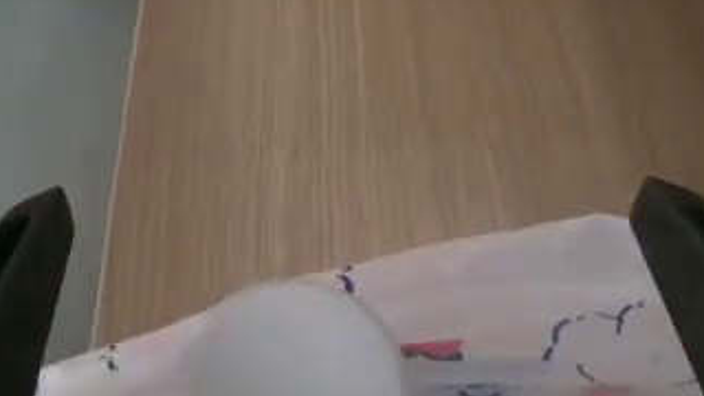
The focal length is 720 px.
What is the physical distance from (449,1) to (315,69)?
9.7 centimetres

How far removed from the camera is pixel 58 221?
11.1 cm

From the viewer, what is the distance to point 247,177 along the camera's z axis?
368 mm

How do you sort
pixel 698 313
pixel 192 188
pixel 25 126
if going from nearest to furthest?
1. pixel 698 313
2. pixel 192 188
3. pixel 25 126

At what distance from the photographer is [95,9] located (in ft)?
4.54

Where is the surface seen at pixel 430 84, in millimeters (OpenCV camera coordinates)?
(43, -62, 408)

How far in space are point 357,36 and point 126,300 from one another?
0.20 meters

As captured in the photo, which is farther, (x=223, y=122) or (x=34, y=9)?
(x=34, y=9)

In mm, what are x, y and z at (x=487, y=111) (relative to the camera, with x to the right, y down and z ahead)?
(72, -46, 399)

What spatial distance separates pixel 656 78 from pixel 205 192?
256mm

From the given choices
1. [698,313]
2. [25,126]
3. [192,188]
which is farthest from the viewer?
[25,126]

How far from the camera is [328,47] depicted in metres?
0.42

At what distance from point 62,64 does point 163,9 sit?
0.97 m

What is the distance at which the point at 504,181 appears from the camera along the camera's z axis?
0.37 metres

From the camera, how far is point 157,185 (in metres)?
0.36

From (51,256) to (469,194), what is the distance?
28.1cm

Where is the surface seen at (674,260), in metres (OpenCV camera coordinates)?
(0.049, 0.010, 0.114)

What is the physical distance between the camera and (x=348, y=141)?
1.259 ft

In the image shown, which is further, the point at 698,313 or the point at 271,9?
the point at 271,9

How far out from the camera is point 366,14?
17.19 inches

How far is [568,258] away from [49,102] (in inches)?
47.58

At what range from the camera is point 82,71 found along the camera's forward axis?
1299 millimetres
